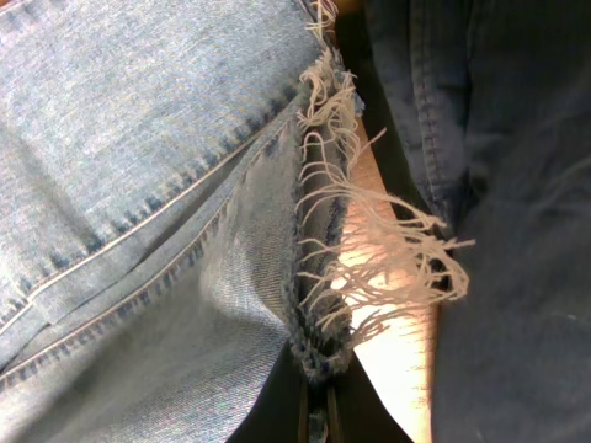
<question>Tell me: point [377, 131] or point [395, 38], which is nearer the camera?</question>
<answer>point [395, 38]</answer>
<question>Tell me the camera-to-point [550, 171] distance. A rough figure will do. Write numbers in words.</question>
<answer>sixteen centimetres</answer>
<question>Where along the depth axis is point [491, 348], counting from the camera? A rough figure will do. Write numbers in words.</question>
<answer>twenty centimetres</answer>
